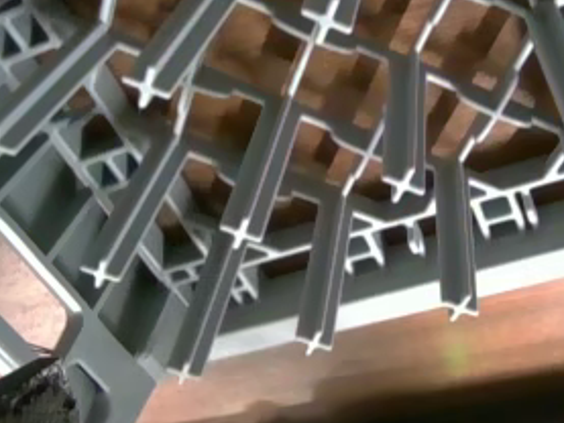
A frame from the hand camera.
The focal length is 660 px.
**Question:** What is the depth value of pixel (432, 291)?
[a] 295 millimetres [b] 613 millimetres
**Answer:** a

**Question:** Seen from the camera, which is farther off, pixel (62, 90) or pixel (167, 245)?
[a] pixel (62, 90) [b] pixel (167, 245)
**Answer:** b

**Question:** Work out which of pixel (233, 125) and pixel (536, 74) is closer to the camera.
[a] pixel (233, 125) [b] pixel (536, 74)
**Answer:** b

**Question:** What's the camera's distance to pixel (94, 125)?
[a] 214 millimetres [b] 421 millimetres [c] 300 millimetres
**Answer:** c

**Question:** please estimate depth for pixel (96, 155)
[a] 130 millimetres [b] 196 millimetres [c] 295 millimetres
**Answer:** c

